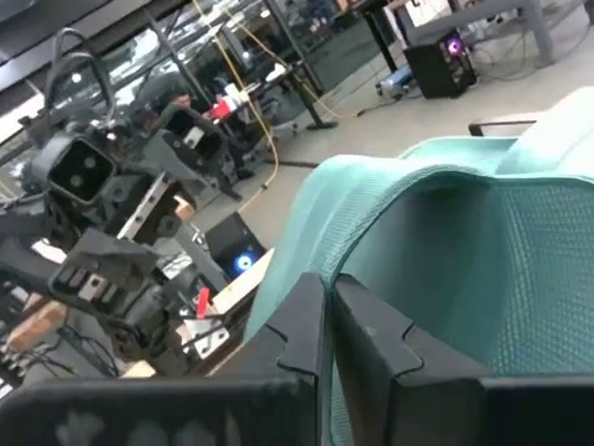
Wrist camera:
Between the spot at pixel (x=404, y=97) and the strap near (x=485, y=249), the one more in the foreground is the strap near (x=485, y=249).
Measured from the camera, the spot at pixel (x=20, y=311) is 1.5 metres away.
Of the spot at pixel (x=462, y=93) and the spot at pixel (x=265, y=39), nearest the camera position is the spot at pixel (x=462, y=93).
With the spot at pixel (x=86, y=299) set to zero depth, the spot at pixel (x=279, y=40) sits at 4.2 metres.
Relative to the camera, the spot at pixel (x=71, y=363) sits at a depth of 1.5 metres.
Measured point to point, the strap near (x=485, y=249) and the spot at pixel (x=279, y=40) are 4.9 metres apart.
